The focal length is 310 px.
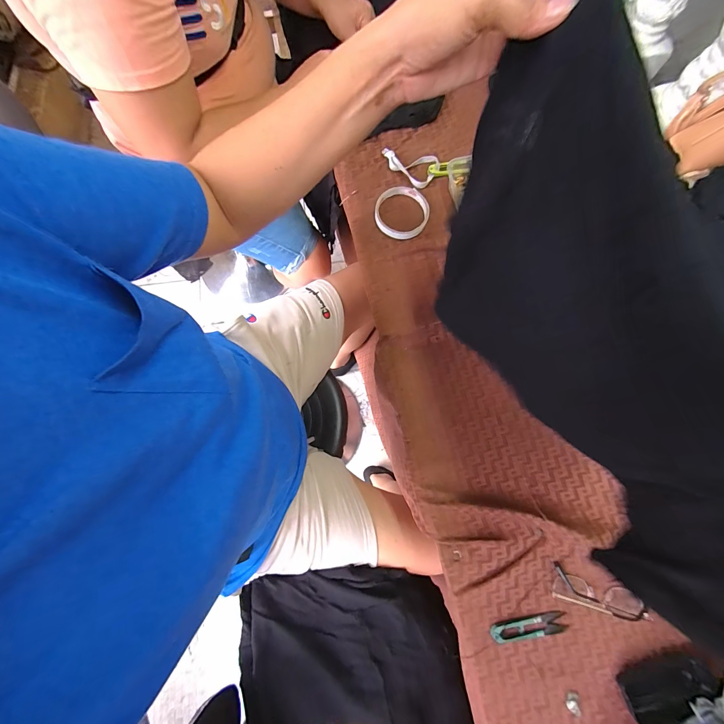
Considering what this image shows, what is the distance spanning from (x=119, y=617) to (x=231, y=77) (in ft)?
2.290

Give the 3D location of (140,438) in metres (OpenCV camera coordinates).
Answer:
(-0.162, 0.056, 0.227)

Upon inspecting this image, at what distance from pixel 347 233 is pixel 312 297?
0.542 feet

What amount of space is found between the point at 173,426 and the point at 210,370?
2.48 inches

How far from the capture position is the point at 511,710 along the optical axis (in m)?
0.391

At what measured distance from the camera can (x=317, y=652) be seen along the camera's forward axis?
1.568 feet

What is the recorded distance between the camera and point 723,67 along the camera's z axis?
48.2cm

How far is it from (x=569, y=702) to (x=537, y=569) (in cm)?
15.5

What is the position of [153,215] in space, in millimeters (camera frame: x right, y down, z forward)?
(-172, -120, 255)

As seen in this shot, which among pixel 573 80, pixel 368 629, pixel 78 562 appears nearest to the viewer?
pixel 78 562

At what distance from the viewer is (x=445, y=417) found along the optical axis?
1.512 feet

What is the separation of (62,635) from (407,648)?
49.4 cm

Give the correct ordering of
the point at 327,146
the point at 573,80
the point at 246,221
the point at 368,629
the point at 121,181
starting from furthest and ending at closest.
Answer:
the point at 368,629
the point at 246,221
the point at 327,146
the point at 121,181
the point at 573,80

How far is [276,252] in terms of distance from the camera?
0.707 meters

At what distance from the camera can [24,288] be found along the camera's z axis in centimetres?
18.7

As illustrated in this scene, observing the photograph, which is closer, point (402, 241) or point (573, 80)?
point (573, 80)

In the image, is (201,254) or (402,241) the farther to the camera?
(402,241)

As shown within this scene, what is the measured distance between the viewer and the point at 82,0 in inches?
12.22

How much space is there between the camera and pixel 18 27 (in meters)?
1.079

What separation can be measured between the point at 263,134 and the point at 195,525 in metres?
0.339

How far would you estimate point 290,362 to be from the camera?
1.814 feet

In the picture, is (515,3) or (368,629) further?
(368,629)

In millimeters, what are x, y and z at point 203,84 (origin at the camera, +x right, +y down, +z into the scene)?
(-251, -439, 490)
